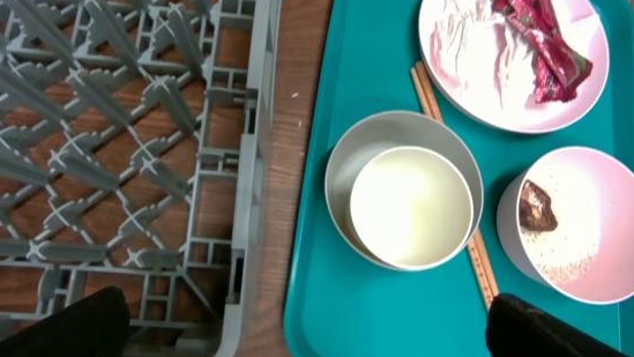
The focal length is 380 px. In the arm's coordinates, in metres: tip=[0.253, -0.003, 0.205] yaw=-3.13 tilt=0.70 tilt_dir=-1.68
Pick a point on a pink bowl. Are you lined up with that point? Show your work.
Pink bowl: at (617, 276)
Going straight down, the gripper lands at: (279, 280)
Gap right in the image ≈ 0.266 m
Gap up in the image ≈ 0.005 m
Image right, in the arm's axes = (cos(yaw), sin(yaw)) = (cos(-3.13), sin(-3.13)) = (-1.000, -0.012)
Image up, in the arm's axes = (-sin(yaw), cos(yaw)) = (0.012, -1.000)
Move = gap right · image right + gap up · image up = 0.266 · (-1.000, -0.012) + 0.005 · (0.012, -1.000) = (-0.266, -0.008) m
Target = tip + move = (0.253, -0.003) + (-0.266, -0.008) = (-0.013, -0.011) m
Distance to move = √((-0.266)² + (-0.008)²) = 0.266 m
Lined up (within 0.02 m)? 0.266 ≥ 0.02, so no
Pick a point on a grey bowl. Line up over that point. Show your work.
Grey bowl: at (394, 128)
Going straight down, the gripper lands at: (279, 280)
Gap right in the image ≈ 0.084 m
Gap up in the image ≈ 0.116 m
Image right, in the arm's axes = (cos(yaw), sin(yaw)) = (cos(-3.13), sin(-3.13)) = (-1.000, -0.012)
Image up, in the arm's axes = (-sin(yaw), cos(yaw)) = (0.012, -1.000)
Move = gap right · image right + gap up · image up = 0.084 · (-1.000, -0.012) + 0.116 · (0.012, -1.000) = (-0.083, -0.117) m
Target = tip + move = (0.253, -0.003) + (-0.083, -0.117) = (0.170, -0.120) m
Distance to move = √((-0.083)² + (-0.117)²) = 0.143 m
Lined up already (within 0.02 m)? 0.143 ≥ 0.02, so no
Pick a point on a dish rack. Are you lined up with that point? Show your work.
Dish rack: at (56, 30)
Going straight down, the gripper lands at: (279, 280)
Gap right in the image ≈ -0.171 m
Gap up in the image ≈ 0.175 m
Image right, in the arm's axes = (cos(yaw), sin(yaw)) = (cos(-3.13), sin(-3.13)) = (-1.000, -0.012)
Image up, in the arm's axes = (-sin(yaw), cos(yaw)) = (0.012, -1.000)
Move = gap right · image right + gap up · image up = -0.171 · (-1.000, -0.012) + 0.175 · (0.012, -1.000) = (0.173, -0.173) m
Target = tip + move = (0.253, -0.003) + (0.173, -0.173) = (0.426, -0.176) m
Distance to move = √(0.173² + (-0.173)²) = 0.245 m
Lined up (within 0.02 m)? 0.245 ≥ 0.02, so no
